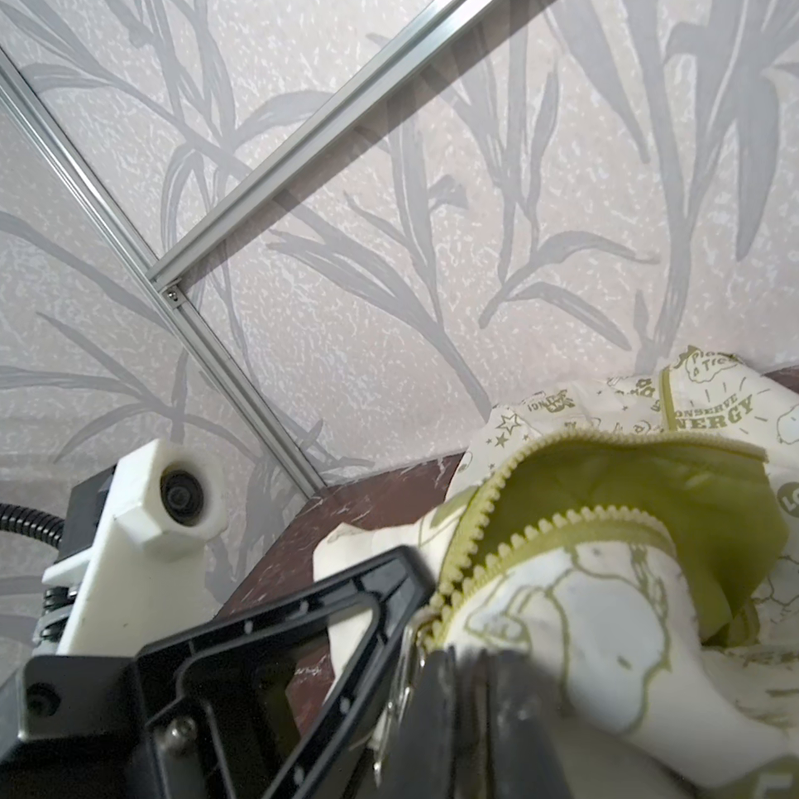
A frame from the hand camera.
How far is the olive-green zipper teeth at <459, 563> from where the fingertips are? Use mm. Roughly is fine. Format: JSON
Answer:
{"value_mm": 35}
